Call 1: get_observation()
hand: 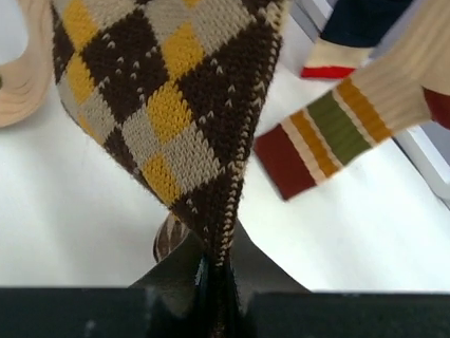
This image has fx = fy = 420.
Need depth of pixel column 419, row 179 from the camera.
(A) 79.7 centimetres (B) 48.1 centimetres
(B) 48.1 centimetres
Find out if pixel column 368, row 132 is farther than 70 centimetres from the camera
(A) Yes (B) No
(B) No
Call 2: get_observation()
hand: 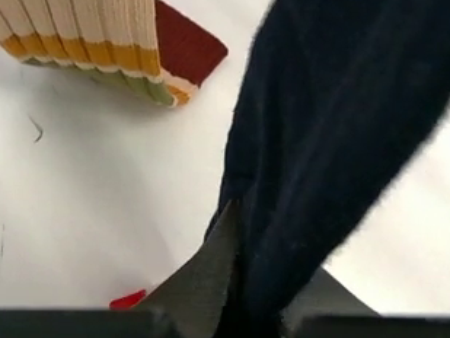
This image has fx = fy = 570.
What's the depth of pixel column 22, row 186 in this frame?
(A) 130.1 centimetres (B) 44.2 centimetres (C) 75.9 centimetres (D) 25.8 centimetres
(D) 25.8 centimetres
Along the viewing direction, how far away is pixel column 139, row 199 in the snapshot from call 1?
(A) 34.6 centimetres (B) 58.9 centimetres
(A) 34.6 centimetres
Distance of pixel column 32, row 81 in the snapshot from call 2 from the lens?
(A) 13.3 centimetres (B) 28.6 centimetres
(B) 28.6 centimetres
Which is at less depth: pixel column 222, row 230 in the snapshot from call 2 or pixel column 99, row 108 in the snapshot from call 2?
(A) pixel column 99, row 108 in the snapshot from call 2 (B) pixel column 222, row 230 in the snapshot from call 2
(B) pixel column 222, row 230 in the snapshot from call 2
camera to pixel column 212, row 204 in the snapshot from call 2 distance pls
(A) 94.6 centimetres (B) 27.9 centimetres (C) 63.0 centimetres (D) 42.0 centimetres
(B) 27.9 centimetres
